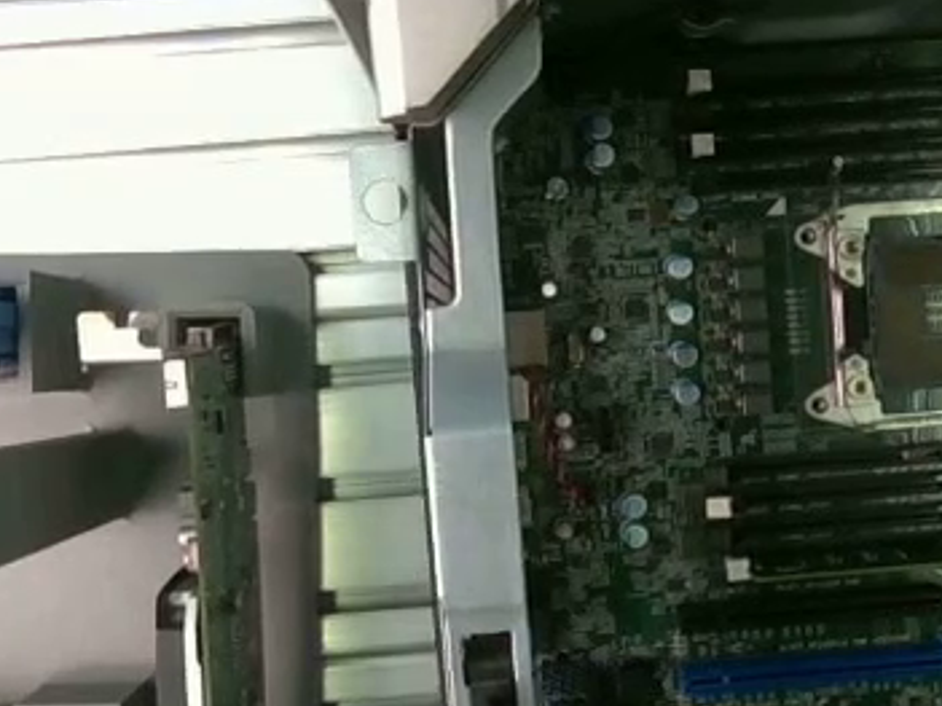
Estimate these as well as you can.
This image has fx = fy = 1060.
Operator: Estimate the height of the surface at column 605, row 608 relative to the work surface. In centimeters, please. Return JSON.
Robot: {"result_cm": 1.7}
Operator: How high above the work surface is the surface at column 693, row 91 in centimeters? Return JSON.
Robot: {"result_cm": 2.8}
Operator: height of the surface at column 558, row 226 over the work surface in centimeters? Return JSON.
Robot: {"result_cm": 1.7}
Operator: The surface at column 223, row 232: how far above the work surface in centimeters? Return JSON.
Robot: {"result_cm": 0.0}
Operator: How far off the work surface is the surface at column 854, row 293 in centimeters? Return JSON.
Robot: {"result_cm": 1.7}
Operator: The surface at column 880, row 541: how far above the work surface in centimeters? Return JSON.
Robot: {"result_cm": 1.8}
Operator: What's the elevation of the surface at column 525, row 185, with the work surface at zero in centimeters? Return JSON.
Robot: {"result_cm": 1.6}
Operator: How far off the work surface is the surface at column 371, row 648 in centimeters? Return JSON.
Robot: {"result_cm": 0.0}
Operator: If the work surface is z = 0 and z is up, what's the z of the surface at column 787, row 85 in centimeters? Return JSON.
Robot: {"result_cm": 2.0}
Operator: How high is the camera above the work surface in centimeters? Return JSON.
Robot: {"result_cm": 36.8}
